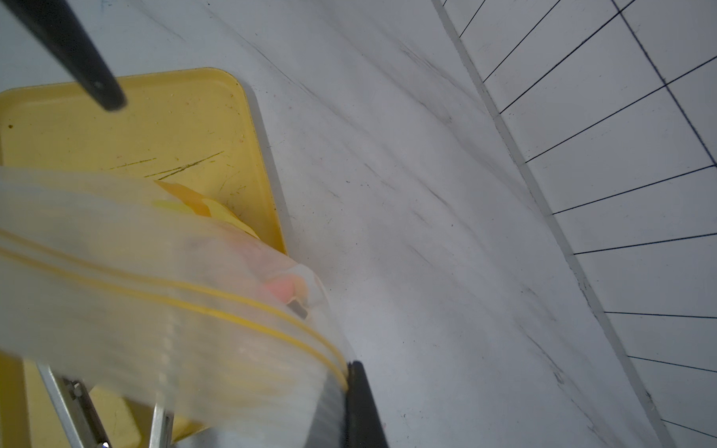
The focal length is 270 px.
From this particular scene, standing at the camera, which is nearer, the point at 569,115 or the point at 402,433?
the point at 402,433

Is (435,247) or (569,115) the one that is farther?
(569,115)

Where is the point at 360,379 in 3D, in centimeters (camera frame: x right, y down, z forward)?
(0.0, 4.7, 8.6)

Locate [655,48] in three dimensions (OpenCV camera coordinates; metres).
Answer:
(0.268, -0.148, 0.255)

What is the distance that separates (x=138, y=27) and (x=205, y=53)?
71mm

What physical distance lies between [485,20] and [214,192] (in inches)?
16.10

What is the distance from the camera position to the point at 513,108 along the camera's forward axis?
38.2cm

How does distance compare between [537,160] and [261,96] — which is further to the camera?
[537,160]

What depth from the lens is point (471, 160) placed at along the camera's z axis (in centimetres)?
35.1

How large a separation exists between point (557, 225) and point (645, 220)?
3.40 inches

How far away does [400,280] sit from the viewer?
28.7 cm

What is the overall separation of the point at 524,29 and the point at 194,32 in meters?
0.392

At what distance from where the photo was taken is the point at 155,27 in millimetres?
281

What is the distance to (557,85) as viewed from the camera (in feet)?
1.075

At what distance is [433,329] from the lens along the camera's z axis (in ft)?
0.932

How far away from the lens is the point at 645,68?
264 mm

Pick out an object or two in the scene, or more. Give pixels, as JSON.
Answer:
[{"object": "cookies", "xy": [283, 291]}]

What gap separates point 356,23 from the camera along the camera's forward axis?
355 millimetres
